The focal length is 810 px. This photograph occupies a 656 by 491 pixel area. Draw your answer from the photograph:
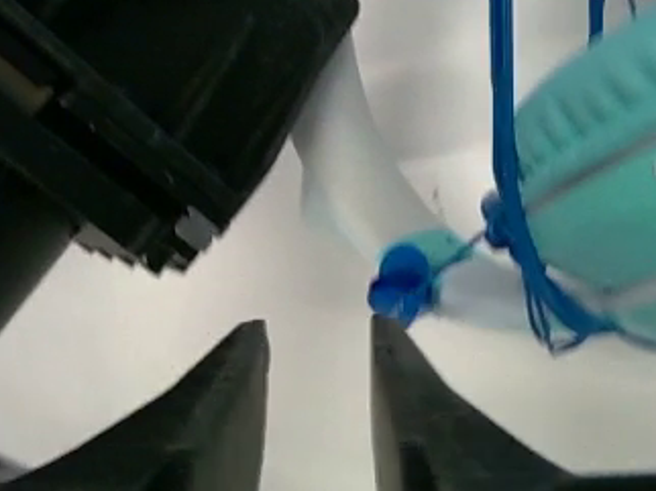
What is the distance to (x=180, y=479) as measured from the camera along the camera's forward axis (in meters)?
0.079

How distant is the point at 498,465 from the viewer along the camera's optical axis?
80mm

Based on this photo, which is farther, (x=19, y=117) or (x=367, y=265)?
(x=367, y=265)

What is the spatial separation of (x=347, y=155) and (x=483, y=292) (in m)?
0.057

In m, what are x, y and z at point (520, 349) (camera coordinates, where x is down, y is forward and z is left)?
(0.037, 0.284, -0.068)

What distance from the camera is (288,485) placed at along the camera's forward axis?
14.87 inches

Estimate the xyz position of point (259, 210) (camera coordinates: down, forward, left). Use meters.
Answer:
(-0.016, 0.366, 0.031)

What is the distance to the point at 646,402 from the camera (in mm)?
255

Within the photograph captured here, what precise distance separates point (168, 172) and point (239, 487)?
3.49 inches

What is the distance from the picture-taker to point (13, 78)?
16.7 cm

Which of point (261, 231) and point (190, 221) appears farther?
point (261, 231)

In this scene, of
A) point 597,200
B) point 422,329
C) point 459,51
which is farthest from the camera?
point 422,329

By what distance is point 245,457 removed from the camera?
0.121m

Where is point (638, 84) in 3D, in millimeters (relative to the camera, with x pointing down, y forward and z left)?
(-25, 125, -49)

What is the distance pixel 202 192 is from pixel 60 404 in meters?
0.372

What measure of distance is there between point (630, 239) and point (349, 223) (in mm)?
102

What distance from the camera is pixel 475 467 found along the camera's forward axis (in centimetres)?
8.0

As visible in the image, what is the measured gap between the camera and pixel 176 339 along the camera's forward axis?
0.420m

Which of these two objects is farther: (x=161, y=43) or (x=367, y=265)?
(x=367, y=265)

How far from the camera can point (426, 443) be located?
3.46 inches

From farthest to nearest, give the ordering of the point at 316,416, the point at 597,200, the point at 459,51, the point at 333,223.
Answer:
the point at 316,416, the point at 459,51, the point at 333,223, the point at 597,200

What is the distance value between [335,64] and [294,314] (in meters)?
0.158

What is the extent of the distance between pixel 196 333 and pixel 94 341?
9.7 centimetres
